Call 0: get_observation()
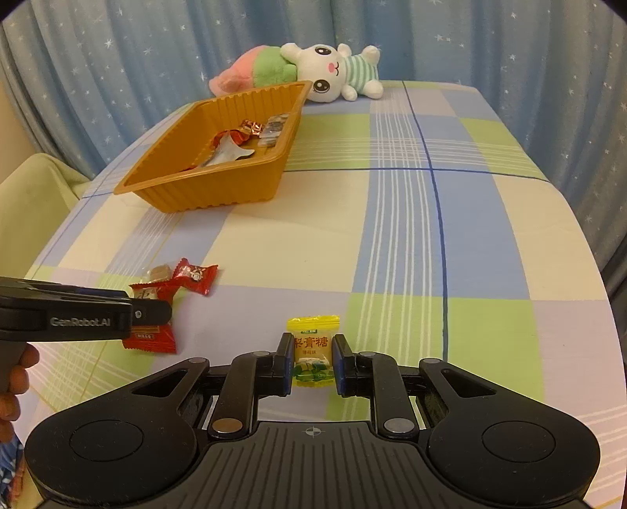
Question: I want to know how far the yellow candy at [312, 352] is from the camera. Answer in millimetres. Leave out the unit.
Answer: 139

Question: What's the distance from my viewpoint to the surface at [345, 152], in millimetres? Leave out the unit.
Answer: 354

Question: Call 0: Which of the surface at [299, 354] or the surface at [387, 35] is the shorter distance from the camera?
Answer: surface at [299, 354]

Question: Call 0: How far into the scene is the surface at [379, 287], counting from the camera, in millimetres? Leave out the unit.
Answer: 222

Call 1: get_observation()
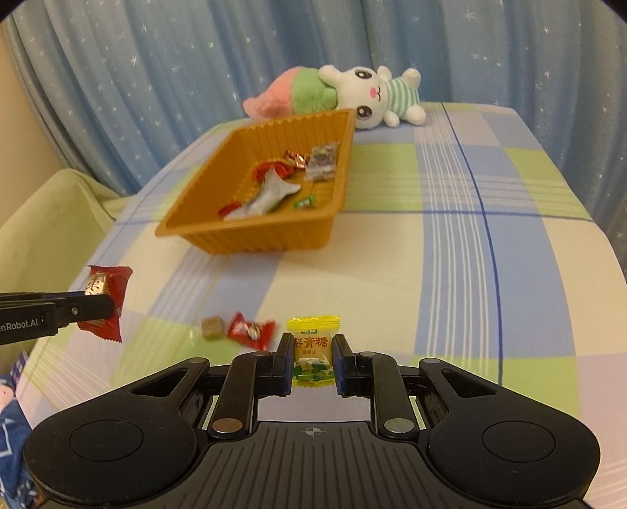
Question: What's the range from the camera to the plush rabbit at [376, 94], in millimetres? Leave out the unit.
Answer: 433

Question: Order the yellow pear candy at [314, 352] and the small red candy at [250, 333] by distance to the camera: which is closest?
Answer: yellow pear candy

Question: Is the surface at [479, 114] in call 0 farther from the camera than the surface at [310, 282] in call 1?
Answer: Yep

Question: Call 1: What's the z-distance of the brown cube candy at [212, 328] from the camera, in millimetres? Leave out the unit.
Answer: 263

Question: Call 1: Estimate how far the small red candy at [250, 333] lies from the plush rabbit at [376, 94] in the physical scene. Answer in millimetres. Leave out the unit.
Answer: 437

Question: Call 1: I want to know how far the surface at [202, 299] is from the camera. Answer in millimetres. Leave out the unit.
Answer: 306

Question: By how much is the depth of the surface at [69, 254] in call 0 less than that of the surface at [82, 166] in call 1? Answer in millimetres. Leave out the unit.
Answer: 694

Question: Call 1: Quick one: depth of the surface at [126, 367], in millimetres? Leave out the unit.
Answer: 266

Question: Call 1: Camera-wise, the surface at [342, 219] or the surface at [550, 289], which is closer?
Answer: surface at [550, 289]

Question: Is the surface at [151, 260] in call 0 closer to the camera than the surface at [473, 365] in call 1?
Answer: Nope

